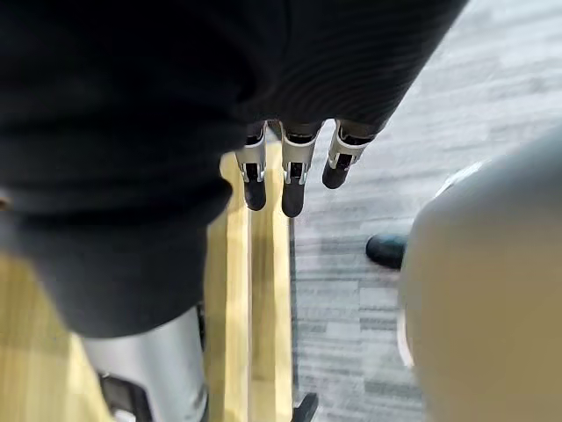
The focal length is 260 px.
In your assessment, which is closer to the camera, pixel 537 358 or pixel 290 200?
pixel 537 358

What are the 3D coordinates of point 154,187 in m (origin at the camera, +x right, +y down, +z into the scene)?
(-0.021, -0.006, 0.046)

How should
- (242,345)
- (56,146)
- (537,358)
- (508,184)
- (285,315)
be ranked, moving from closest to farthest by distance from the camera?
(56,146) < (537,358) < (508,184) < (242,345) < (285,315)

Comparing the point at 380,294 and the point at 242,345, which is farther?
the point at 380,294

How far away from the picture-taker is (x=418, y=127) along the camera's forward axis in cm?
53.6

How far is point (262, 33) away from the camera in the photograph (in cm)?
3.9

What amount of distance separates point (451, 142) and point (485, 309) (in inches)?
19.54

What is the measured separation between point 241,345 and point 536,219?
0.303 metres

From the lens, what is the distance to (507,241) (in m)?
0.118

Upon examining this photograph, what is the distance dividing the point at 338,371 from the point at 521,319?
50.0 centimetres

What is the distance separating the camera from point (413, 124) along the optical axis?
1.773 feet

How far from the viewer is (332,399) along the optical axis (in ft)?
1.751

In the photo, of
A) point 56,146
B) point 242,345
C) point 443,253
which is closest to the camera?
point 56,146

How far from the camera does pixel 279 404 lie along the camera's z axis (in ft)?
1.514

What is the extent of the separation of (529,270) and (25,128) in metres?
0.164

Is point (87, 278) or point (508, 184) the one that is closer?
point (87, 278)

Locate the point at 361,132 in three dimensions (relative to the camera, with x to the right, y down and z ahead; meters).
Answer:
(0.035, -0.036, 0.106)

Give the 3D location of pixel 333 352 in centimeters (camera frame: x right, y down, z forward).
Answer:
(12.4, 26.9, 54.4)

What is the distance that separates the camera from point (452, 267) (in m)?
0.140

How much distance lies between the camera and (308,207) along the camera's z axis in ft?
1.985

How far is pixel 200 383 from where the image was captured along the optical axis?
6.8cm

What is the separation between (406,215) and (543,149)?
417 millimetres

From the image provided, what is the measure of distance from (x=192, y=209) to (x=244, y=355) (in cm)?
32.1
